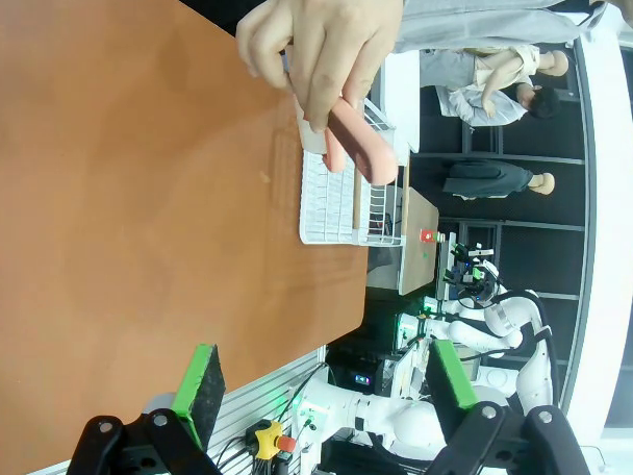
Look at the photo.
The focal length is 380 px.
Q: The surface at [35, 106] and the table at [124, 230]: distance? [millimetres] Digits only.
A: 181
Q: Which one is closer to the lens, the surface at [175, 196] or the table at [124, 230], in this image?
A: table at [124, 230]
Q: How much distance separates the camera from the surface at [39, 163]? [millimetres] Digits only.
A: 299
Q: How far is the surface at [35, 106] from me, looking through this camera? [millimetres] Digits only.
A: 286
Q: Please tell me the depth of the surface at [514, 129] as seen from the camera. [millimetres] Digits only.
A: 4332
Q: Is the surface at [444, 307] nearer the camera than the surface at [77, 348], or is it the reverse?
A: surface at [77, 348]
